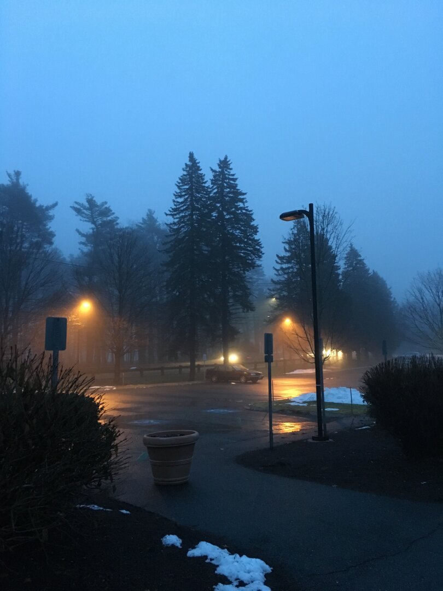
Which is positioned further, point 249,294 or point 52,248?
point 52,248

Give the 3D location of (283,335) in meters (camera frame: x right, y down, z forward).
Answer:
(8.37, 5.40, 65.94)

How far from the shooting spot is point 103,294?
4262 centimetres

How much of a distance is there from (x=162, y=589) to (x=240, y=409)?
16.2 m

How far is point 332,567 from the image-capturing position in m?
4.46

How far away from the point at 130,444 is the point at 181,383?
2651 cm

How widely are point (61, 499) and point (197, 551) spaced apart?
1584mm

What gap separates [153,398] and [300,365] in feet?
135

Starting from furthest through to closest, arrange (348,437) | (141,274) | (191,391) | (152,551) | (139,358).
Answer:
(139,358), (141,274), (191,391), (348,437), (152,551)

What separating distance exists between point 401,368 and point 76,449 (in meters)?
6.15

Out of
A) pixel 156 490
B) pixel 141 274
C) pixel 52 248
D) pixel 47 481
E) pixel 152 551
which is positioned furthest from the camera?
pixel 52 248

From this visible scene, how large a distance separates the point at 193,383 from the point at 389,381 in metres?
30.5

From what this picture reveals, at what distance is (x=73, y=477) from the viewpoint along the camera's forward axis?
3.81m

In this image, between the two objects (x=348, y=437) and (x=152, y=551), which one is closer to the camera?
(x=152, y=551)

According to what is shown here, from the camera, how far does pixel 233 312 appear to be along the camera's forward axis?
45344mm

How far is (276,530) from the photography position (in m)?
5.41

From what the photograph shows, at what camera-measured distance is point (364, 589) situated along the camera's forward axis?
159 inches

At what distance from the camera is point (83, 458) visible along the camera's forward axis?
12.6ft

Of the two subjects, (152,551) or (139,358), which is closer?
(152,551)

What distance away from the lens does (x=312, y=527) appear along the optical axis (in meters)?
5.49

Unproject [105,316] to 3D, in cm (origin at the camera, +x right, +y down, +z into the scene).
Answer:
(-934, 169, 3894)

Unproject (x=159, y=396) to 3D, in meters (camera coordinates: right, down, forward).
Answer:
(-3.32, 5.45, 26.16)

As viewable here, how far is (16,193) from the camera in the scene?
155ft
